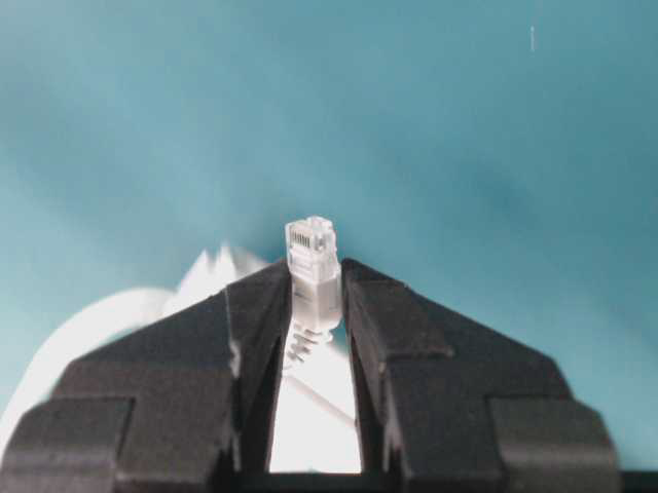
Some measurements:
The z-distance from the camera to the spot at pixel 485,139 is 221 millimeters.
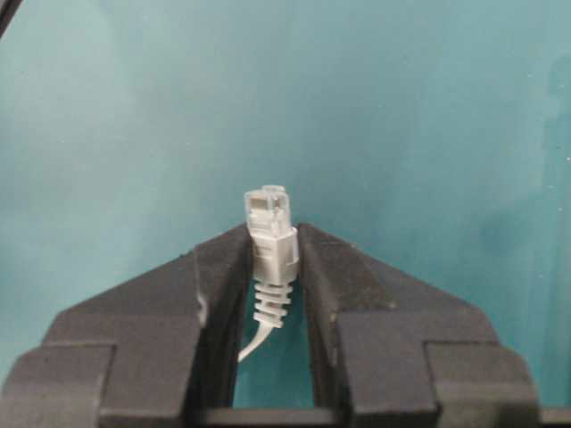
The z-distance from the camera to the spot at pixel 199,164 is 172 millimeters.
